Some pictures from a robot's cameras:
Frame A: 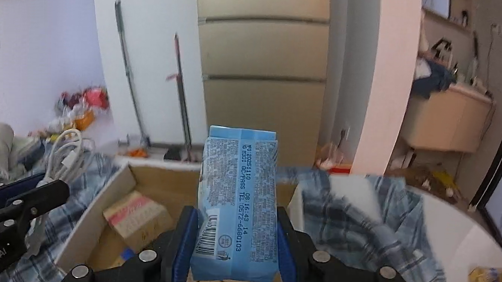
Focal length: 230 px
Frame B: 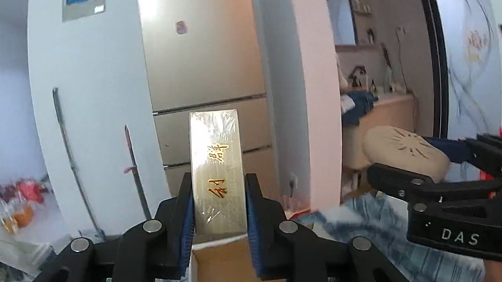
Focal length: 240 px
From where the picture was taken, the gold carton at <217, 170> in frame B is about 10.2 cm away.
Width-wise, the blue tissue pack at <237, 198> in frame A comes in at 3.8 cm.
